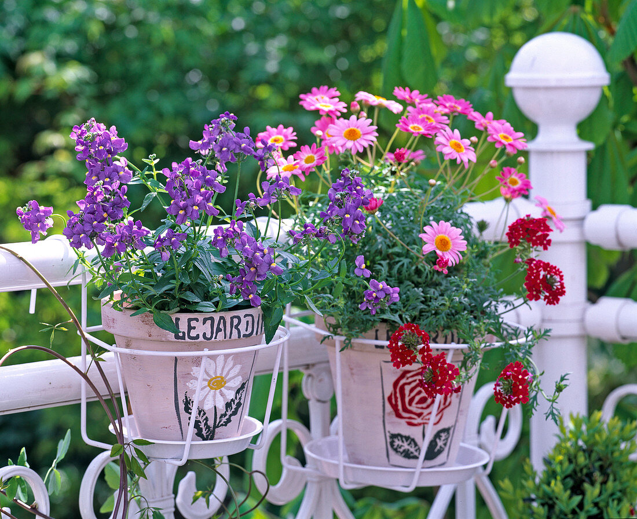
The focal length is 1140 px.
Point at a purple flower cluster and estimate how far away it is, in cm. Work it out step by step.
Pixel: (230, 144)
Opposite edges: (190, 141), (273, 159)
Span in pixels = √((273 − 190)² + (159 − 141)²) = 85 px
Real span ≈ 7.3 cm
Distance = focal length × real span / span in pixels = 1140 × 7.3 / 85 = 97.9 cm
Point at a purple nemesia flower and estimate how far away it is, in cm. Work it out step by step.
Pixel: (346, 207)
Opposite edges: (344, 238), (348, 169)
Span in pixels = √((348 − 344)² + (238 − 169)²) = 69 px
Real span ≈ 6.1 cm
Distance = focal length × real span / span in pixels = 1140 × 6.1 / 69 = 100.8 cm
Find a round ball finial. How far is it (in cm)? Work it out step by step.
Pixel: (556, 86)
Opposite edges: (556, 146), (558, 32)
Span in pixels = √((558 − 556)² + (146 − 32)²) = 114 px
Real span ≈ 13.4 cm
Distance = focal length × real span / span in pixels = 1140 × 13.4 / 114 = 134.0 cm
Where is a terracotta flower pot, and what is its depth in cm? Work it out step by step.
Pixel: (394, 407)
Opposite edges: (314, 322), (454, 459)
Span in pixels = √((454 − 314)² + (459 − 322)²) = 196 px
Real span ≈ 19.1 cm
Distance = focal length × real span / span in pixels = 1140 × 19.1 / 196 = 111.1 cm
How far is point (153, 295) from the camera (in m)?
0.972
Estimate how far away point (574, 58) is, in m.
1.340
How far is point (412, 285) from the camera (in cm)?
108.3
